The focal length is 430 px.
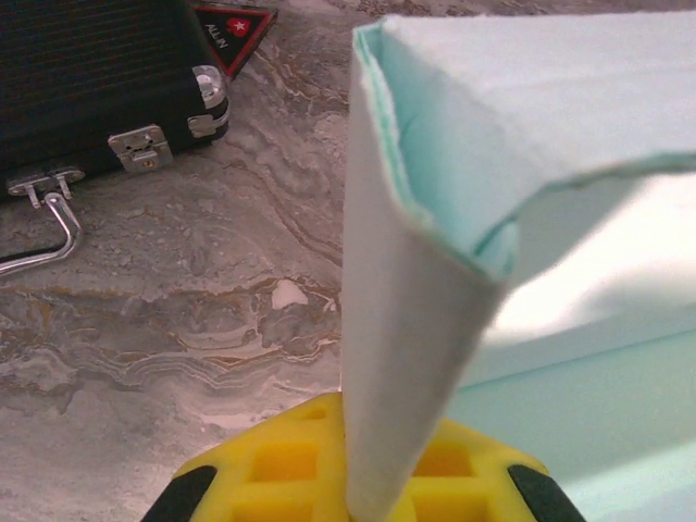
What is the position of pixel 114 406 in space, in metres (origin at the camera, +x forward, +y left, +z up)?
(0.231, 0.130, -0.079)

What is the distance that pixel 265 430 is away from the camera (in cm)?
7.5

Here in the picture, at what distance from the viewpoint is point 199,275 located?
256mm

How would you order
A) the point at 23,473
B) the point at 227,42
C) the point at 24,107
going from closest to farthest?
the point at 24,107 < the point at 23,473 < the point at 227,42

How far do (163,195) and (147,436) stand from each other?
140 mm

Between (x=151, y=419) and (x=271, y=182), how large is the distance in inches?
6.19

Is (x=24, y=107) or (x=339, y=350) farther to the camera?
(x=339, y=350)

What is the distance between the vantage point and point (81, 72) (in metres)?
0.203

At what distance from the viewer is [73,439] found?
22.3 cm

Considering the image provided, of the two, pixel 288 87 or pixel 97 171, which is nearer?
pixel 97 171

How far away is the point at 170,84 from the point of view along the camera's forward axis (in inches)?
8.32

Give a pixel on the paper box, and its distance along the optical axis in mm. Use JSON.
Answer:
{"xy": [523, 129], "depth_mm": 49}

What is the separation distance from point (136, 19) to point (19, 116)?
74 millimetres

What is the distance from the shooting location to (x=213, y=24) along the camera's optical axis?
0.288 metres

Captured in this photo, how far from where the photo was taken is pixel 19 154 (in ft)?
0.655

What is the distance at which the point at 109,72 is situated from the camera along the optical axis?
0.206 meters

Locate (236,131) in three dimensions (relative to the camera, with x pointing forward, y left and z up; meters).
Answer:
(0.282, 0.077, 0.087)

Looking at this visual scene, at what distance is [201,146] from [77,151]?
0.249 feet
